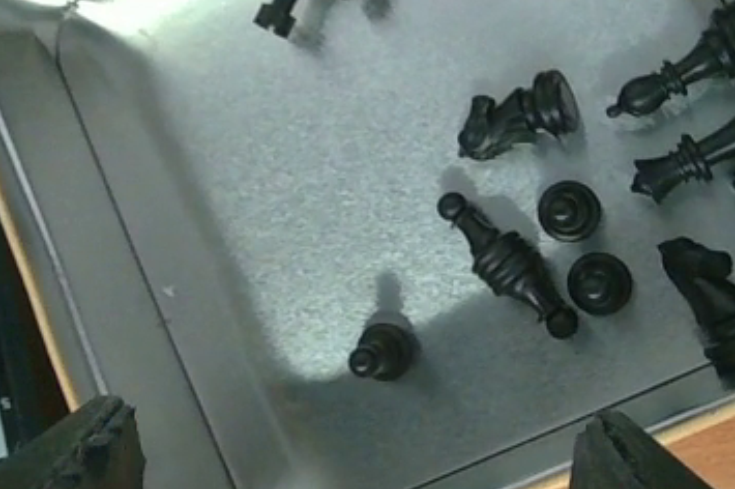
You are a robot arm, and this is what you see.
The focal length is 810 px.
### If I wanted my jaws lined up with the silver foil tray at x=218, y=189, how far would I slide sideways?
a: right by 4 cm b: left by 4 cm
b

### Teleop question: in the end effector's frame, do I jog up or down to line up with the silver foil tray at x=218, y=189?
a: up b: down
b

